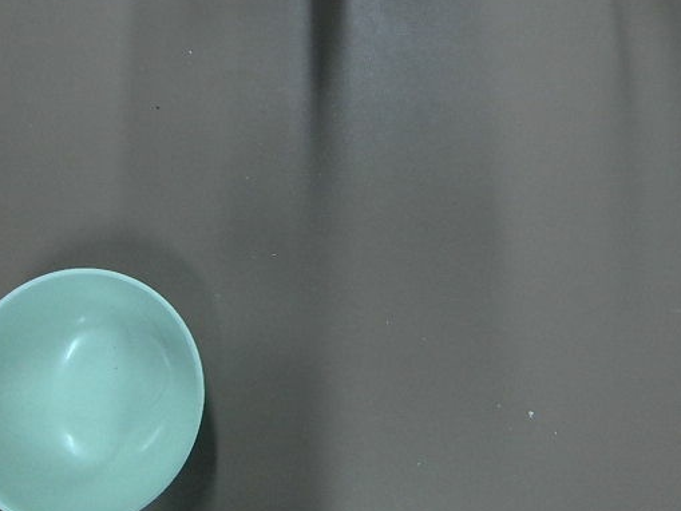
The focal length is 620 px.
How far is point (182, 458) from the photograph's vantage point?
0.325m

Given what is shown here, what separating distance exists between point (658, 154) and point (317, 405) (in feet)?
0.884

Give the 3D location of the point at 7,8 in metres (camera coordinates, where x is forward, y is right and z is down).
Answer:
(0.419, -0.230, -0.170)

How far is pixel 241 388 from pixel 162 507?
0.083m

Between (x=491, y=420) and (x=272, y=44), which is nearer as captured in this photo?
(x=491, y=420)

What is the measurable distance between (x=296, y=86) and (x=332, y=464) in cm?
24.1

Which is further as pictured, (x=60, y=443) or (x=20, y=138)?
(x=20, y=138)

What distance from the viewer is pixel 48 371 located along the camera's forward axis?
37.1cm

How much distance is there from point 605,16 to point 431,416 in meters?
0.287

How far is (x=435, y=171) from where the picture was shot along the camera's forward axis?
0.398m

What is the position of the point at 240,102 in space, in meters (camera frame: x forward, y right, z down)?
(0.407, -0.067, -0.102)

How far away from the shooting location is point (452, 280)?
0.388 metres

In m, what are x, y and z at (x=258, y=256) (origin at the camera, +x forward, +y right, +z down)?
(0.392, -0.052, 0.000)

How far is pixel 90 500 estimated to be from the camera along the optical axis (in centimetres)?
34.0

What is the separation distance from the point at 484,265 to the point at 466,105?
0.349ft

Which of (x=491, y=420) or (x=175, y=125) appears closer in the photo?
(x=491, y=420)

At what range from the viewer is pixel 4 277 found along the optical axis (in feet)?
1.286

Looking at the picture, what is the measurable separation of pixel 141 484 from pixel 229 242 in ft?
0.487

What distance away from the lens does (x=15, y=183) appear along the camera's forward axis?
0.400 meters

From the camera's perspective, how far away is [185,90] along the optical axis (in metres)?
0.408

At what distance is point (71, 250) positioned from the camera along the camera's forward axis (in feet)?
1.292
